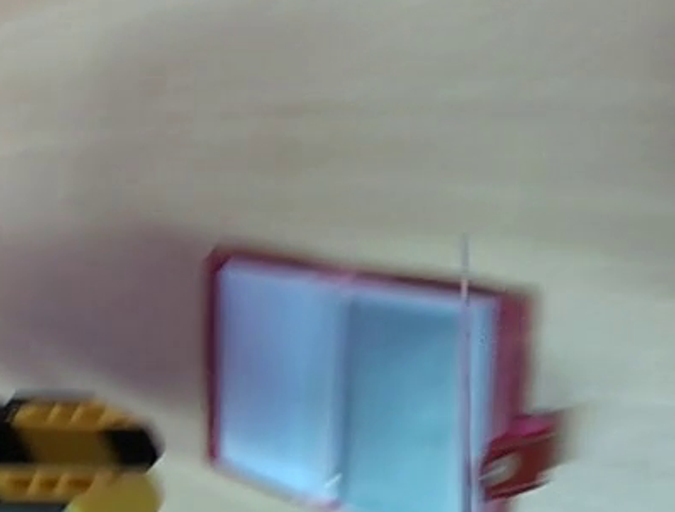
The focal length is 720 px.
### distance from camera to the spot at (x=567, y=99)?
23.5 centimetres

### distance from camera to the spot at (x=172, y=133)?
36.5 centimetres

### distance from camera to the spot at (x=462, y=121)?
26.0 centimetres

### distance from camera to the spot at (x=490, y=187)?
25.4 centimetres

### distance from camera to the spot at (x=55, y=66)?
45.0 centimetres

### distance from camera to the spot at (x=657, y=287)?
21.6 centimetres

